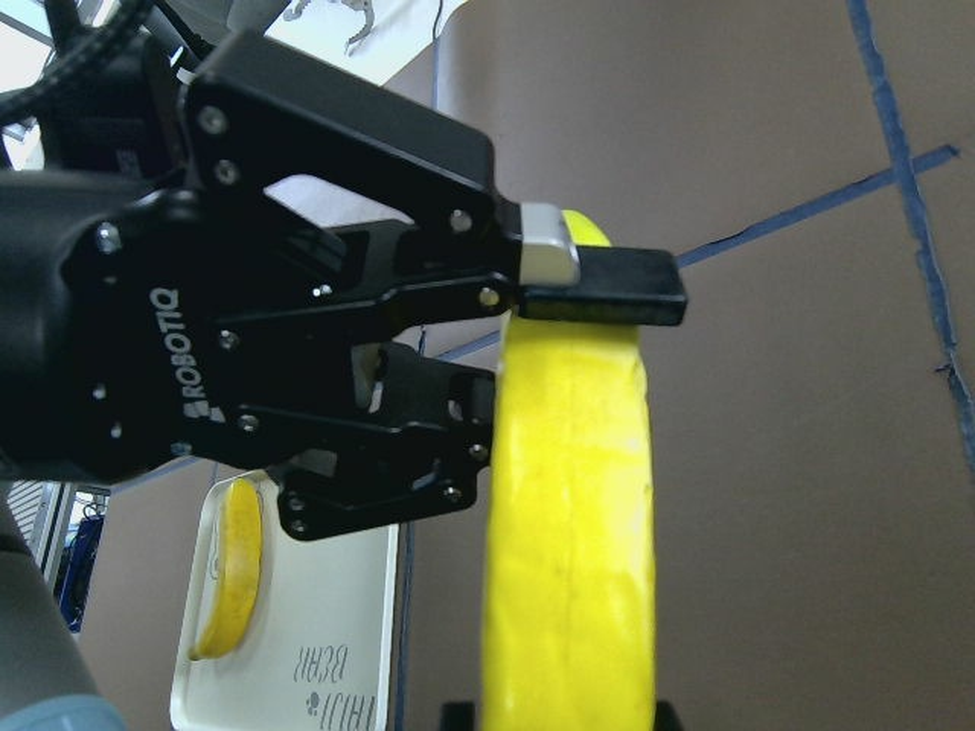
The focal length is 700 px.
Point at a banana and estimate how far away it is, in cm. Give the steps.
Pixel: (238, 536)
Endpoints: (216, 657), (252, 482)
Span in pixels = √((252 - 216)² + (657 - 482)²) = 179 px
Actual span ≈ 17.9 cm
Distance = focal length · actual span / span in pixels = 700 · 17.9 / 179 = 70.0 cm
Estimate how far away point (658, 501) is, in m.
0.42
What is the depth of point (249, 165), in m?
0.14
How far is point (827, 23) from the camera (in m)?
0.43
